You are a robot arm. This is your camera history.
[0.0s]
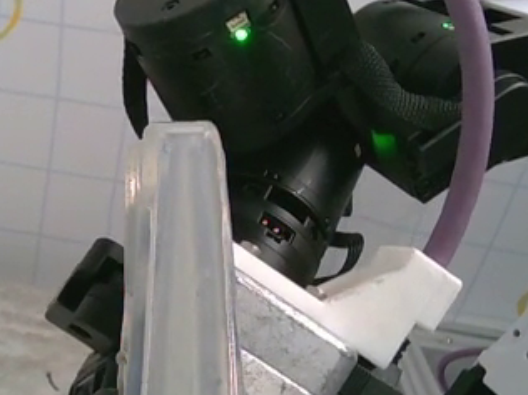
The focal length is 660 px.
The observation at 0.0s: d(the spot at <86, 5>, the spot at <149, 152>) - 62 centimeters
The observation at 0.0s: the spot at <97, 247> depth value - 20 centimeters
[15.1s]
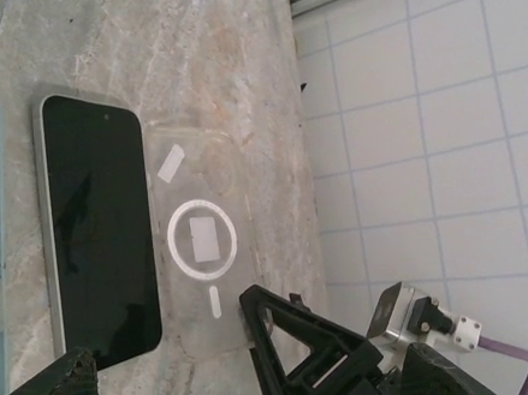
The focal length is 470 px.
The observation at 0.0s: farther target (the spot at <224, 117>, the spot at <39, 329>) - the spot at <39, 329>
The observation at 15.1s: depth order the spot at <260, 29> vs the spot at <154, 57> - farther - the spot at <260, 29>
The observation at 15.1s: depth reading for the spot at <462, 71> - 53 centimeters
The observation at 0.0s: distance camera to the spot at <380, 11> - 29 centimeters
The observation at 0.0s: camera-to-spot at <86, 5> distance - 66 centimeters
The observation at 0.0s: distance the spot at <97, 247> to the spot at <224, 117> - 6 centimeters
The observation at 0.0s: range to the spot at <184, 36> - 20 centimeters
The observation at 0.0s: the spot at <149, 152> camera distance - 9 centimeters
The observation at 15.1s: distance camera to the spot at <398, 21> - 56 centimeters
